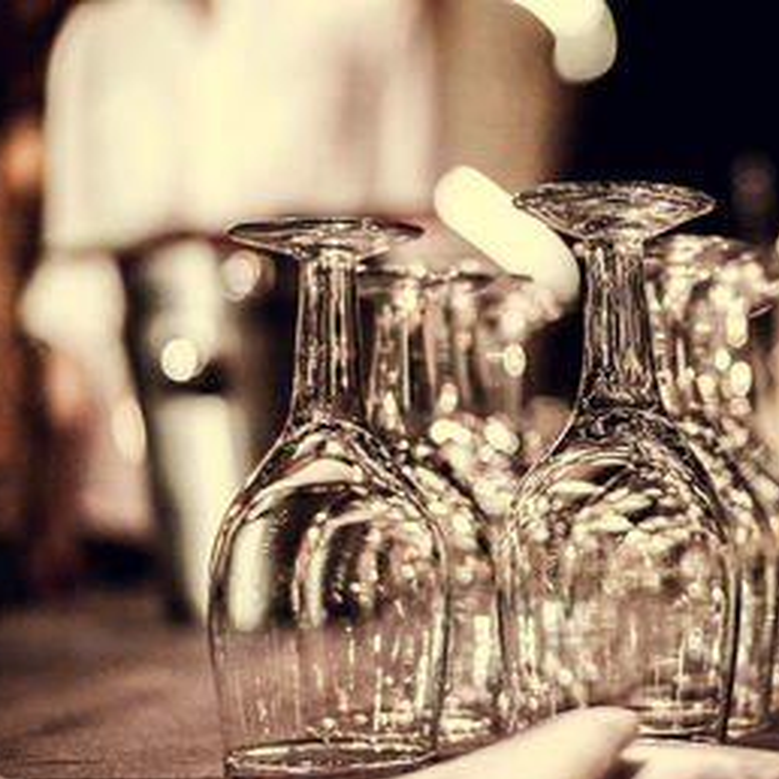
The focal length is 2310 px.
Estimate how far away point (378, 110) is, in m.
1.209
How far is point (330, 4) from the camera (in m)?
1.214
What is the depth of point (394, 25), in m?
1.208
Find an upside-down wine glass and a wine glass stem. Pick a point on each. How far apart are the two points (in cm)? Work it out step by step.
Upside-down wine glass: pixel (324, 557), depth ≈ 75.1 cm
Wine glass stem: pixel (324, 342), depth ≈ 74.9 cm
Offset in the image plane ≈ 7.0 cm
Depth offset = 75.1 - 74.9 = 0.2 cm
Total distance = √(offset in the image plane² + depth offset²) = √(7.0² + 0.2²) = 7.0 cm
